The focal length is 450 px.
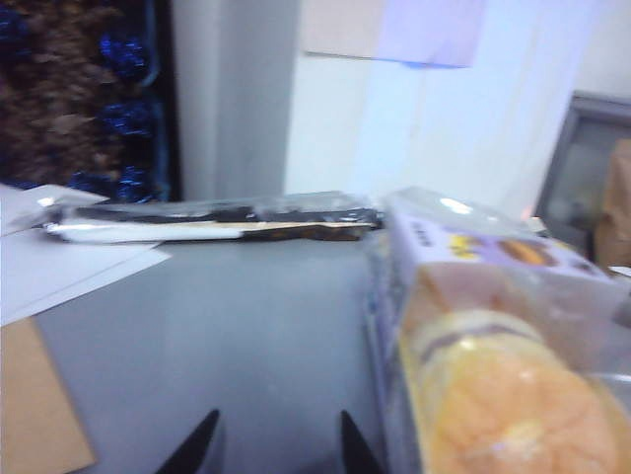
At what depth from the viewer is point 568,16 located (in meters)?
0.73

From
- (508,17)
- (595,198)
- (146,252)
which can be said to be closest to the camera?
(146,252)

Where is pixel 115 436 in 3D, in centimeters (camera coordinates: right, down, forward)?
(-6.3, 6.0, 13.5)

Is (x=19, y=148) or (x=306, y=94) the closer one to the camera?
(x=19, y=148)

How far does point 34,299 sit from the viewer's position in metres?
0.19

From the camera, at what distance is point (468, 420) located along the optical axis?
11.0cm

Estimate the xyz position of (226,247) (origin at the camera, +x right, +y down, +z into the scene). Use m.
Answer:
(-0.058, 0.006, 0.268)

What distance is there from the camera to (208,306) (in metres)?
0.21

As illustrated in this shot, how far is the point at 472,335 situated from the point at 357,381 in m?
0.06

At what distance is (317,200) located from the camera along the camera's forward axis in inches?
14.42

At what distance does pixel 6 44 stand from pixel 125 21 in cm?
11.0

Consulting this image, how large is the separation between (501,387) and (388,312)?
45 mm

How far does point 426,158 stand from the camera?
64.6cm

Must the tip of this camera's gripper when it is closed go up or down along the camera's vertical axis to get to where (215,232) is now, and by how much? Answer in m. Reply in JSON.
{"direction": "up", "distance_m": 0.041}

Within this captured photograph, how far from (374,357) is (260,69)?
0.43 m

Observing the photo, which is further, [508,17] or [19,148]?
[508,17]

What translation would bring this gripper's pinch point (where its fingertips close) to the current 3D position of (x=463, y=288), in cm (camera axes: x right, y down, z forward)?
(4.8, -2.4, 2.8)

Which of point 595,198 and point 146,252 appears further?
point 595,198

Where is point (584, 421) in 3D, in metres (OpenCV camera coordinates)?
(0.063, 0.044, 0.109)

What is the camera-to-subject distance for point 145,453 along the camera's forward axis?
5.16 inches

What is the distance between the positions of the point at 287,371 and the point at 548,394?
0.09 m

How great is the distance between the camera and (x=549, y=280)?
0.12 m

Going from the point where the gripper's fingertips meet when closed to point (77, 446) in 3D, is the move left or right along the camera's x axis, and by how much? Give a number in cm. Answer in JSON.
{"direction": "left", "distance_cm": 6.2}

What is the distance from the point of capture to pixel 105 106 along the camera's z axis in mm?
438

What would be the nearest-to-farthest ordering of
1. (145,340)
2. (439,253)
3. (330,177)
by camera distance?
1. (439,253)
2. (145,340)
3. (330,177)

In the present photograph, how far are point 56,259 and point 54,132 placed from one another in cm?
24.7

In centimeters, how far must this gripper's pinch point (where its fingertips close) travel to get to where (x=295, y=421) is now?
6.0
